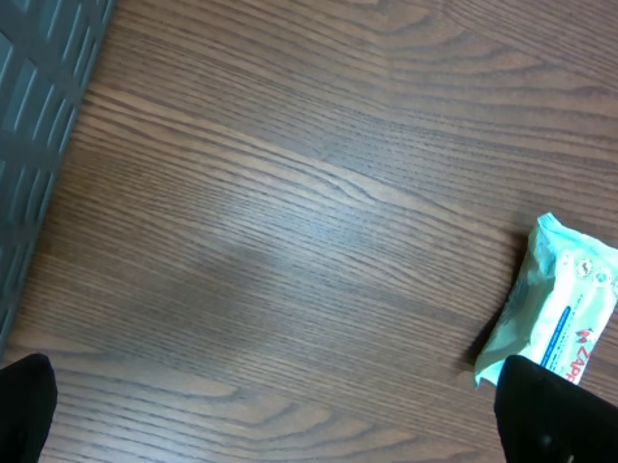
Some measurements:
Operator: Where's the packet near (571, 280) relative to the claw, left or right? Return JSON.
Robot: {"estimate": "right"}
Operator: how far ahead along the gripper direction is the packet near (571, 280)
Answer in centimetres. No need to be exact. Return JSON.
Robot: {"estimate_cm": 16}
